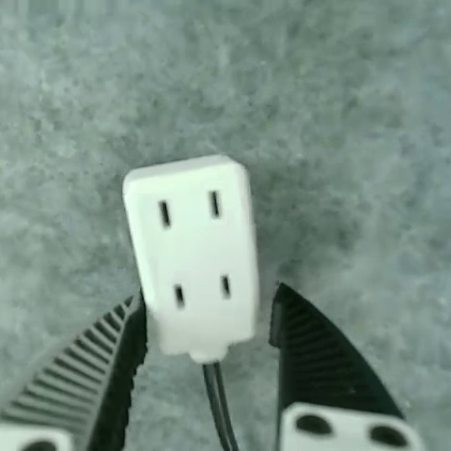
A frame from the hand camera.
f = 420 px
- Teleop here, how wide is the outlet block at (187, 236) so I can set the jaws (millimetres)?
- Around 29 millimetres, I'd say.
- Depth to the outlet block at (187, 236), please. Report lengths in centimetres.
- The depth is 10.0 centimetres.
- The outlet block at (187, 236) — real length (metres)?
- 0.052 metres, roughly.
